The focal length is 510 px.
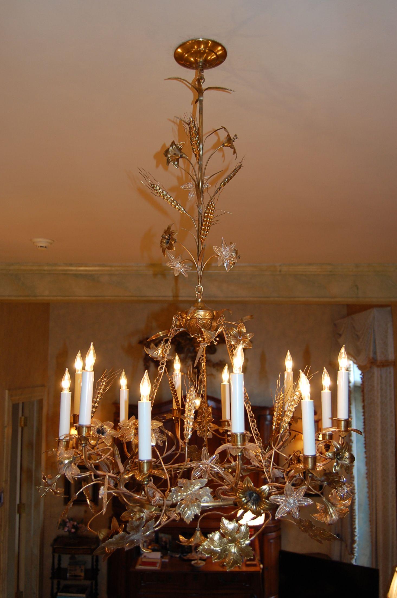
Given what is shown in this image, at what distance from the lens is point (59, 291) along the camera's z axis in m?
3.63

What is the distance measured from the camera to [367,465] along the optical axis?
473cm

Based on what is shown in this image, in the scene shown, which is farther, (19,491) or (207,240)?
(19,491)

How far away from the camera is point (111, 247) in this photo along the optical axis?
10.3 feet

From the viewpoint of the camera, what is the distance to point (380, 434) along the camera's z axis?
442cm

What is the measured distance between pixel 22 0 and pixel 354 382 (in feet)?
16.0

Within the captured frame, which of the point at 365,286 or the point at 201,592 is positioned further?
the point at 201,592

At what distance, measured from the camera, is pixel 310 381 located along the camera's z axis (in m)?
5.88

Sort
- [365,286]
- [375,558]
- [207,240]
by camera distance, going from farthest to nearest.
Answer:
[375,558] → [365,286] → [207,240]

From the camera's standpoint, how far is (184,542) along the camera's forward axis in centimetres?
125

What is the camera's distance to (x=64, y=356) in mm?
5910

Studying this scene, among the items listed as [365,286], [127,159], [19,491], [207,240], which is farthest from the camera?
[19,491]

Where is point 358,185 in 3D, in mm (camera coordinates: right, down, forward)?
(648, -461, 2076)

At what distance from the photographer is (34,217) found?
2564mm

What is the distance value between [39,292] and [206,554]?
282 cm

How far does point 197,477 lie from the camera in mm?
1454

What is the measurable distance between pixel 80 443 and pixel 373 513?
394 cm

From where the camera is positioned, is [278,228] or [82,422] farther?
[278,228]

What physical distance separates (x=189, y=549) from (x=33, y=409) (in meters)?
2.19

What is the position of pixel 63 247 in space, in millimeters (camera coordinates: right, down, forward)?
(-833, -318, 3164)

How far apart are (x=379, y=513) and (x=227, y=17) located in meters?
4.32

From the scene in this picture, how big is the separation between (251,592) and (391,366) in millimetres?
2550

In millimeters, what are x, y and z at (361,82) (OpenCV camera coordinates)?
(427, -567, 1340)
